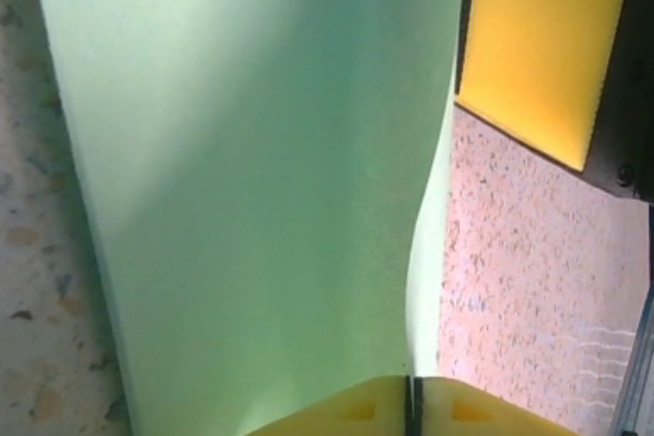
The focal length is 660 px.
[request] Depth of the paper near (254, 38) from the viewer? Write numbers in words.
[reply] ten centimetres
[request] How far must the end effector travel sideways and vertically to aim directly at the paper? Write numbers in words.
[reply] three centimetres to the left / four centimetres up
